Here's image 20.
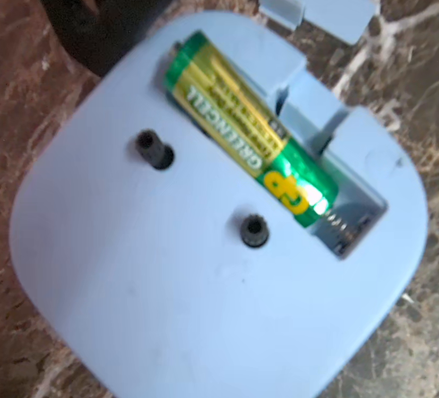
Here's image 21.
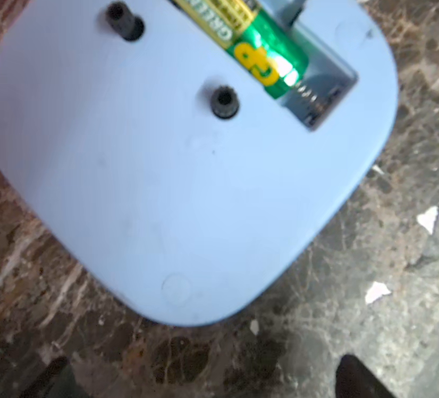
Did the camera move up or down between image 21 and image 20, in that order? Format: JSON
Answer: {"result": "up"}
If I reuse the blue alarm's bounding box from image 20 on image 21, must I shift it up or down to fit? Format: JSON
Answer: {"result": "up"}
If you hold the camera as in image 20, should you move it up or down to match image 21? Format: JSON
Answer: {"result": "down"}
